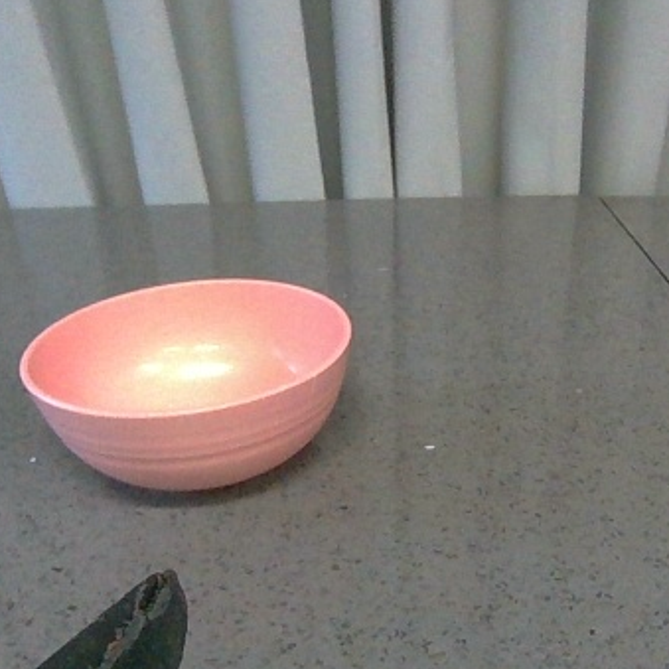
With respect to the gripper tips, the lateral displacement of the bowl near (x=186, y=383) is one hundred twenty-three millimetres left.
